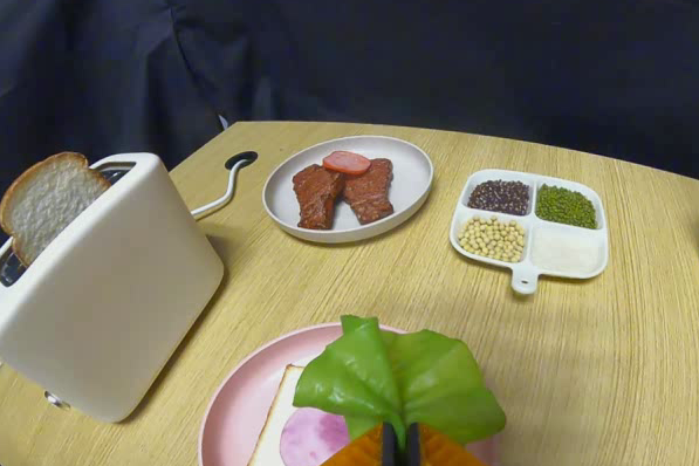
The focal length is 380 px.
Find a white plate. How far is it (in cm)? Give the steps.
Location: (374, 146)
Endpoints: (263, 201), (432, 177)
Apparent span = sqrt((432 - 263)^2 + (201 - 177)^2) = 171 px
Real span ≈ 20.5 cm
Distance from the camera = focal length * real span / apparent span = 380 * 20.5 / 171 = 45.6 cm
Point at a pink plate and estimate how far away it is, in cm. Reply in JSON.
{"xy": [244, 395], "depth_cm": 25.9}
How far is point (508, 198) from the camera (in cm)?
40.3
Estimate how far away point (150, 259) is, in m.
0.254
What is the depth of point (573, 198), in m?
0.396
